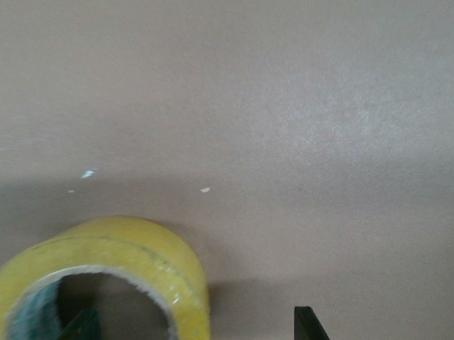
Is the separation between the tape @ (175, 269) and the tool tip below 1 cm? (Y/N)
N
